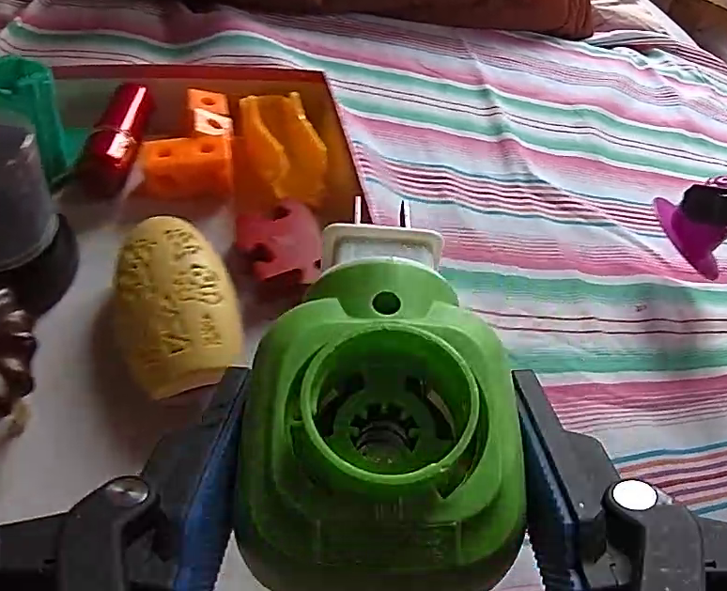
Operator: Give me the direct distance from the spot at [223, 506] to the spot at [421, 485]. Use cm. Just the number.
Robot: 3.3
Operator: From this vantage point, how far off is the spot at [232, 578]? Use cm. Just the number.
Robot: 15.8
Operator: Say the depth of the spot at [223, 506]. Use cm. Just the number.
Robot: 8.8
